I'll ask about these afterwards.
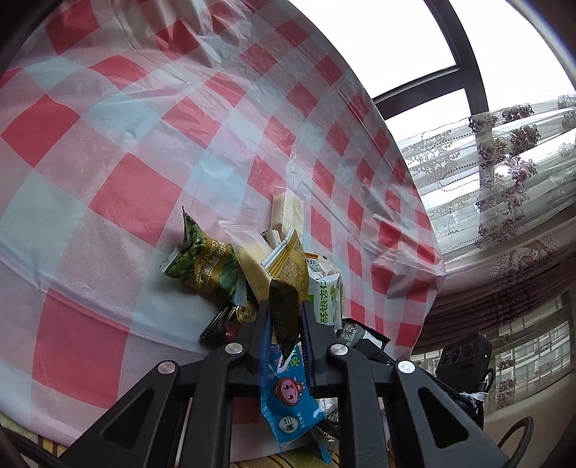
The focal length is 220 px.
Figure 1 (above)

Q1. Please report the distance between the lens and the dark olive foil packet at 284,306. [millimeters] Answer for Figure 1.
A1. 103 millimeters

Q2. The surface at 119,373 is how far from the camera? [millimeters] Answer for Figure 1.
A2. 85 millimeters

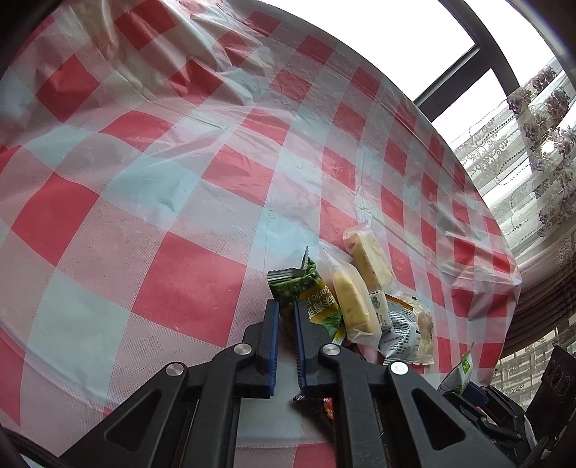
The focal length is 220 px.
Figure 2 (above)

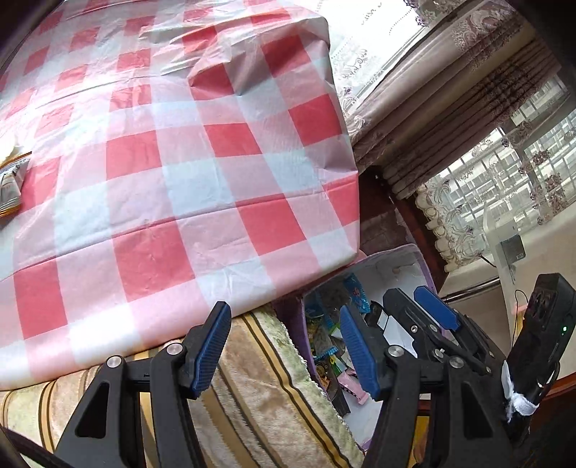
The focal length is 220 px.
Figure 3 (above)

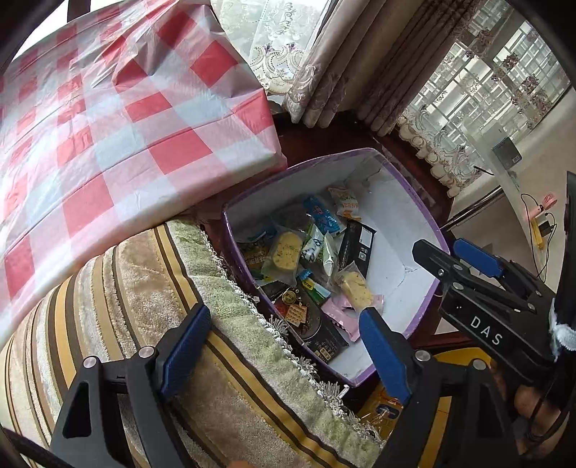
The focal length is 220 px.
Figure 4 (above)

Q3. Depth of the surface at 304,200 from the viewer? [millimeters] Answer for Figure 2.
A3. 212 millimeters

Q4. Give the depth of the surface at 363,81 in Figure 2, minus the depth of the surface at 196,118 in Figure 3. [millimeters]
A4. 96 millimeters

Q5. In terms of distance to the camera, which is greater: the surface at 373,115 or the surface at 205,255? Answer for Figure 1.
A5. the surface at 373,115

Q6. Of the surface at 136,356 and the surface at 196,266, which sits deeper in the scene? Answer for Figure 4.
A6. the surface at 196,266

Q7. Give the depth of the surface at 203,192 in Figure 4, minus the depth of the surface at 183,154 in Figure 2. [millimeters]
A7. 33 millimeters

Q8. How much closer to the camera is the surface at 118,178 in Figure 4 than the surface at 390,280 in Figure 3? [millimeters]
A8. 283 millimeters

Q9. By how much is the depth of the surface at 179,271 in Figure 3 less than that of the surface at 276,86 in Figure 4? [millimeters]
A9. 863 millimeters

